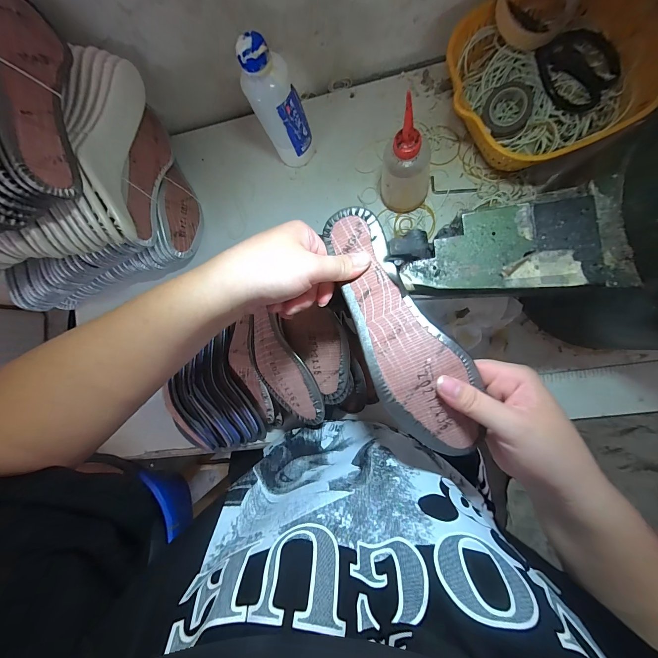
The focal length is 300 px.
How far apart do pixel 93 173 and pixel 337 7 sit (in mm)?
335

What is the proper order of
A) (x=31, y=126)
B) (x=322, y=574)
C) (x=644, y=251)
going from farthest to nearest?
(x=31, y=126) → (x=644, y=251) → (x=322, y=574)

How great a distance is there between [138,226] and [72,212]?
9.8cm

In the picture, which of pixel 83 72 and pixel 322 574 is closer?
pixel 322 574

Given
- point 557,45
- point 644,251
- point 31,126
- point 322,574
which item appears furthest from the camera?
point 557,45

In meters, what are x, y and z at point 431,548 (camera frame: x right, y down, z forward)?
(0.068, 0.144, 0.200)

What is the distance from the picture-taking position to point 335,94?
45.4 cm

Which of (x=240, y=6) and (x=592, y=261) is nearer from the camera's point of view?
(x=592, y=261)

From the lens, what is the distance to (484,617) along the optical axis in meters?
0.165

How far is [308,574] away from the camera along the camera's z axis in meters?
0.181

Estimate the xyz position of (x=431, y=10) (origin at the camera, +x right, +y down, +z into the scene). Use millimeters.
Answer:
(127, -395, 376)

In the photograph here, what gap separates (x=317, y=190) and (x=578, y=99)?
1.106 feet

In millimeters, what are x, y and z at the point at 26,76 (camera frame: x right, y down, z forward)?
(-250, -209, 250)

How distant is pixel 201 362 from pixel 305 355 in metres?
0.173

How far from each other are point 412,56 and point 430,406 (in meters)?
0.483

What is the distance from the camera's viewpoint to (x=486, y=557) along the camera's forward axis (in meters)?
0.197

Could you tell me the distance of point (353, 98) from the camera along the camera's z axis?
0.452 m

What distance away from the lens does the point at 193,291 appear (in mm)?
201

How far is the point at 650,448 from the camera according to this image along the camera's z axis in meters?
0.977

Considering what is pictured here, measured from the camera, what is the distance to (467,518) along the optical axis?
231 mm

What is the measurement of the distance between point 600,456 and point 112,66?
152.5cm

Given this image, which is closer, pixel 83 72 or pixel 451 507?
pixel 451 507

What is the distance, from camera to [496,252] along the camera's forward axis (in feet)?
0.820
